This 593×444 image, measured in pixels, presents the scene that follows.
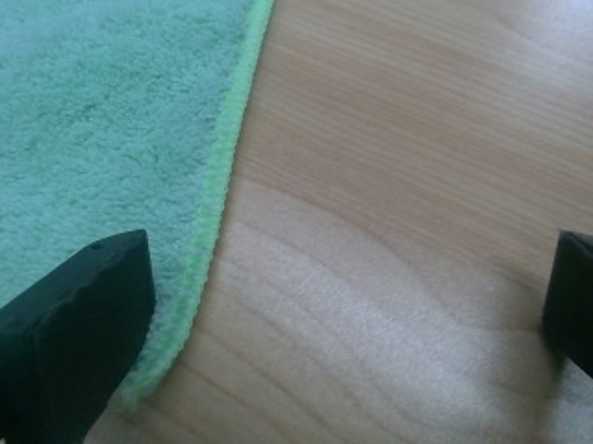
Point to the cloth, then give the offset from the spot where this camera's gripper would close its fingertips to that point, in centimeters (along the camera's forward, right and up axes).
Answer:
(60, 130), offset (-0.5, -7.5, 3.0)

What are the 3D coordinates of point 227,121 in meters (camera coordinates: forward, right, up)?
(0.121, -0.021, 0.030)

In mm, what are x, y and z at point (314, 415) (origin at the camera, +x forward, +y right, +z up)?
(87, 4, -42)

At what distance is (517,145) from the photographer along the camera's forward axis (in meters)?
0.12

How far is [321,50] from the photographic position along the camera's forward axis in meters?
0.14

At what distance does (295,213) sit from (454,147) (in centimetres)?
5.1

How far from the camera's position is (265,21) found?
139mm

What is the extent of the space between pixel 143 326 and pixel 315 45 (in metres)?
0.10

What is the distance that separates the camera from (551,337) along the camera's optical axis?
0.301 ft

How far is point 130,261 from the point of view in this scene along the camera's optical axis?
0.08 meters

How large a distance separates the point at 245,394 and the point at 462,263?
61 mm

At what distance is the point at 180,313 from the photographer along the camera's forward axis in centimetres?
9.6

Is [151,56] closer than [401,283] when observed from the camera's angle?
No

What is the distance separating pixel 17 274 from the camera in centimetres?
9.0

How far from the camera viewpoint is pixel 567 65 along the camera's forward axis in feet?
0.42

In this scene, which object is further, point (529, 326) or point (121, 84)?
point (121, 84)

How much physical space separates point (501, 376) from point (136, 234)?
0.09 m

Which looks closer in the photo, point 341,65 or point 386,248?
point 386,248
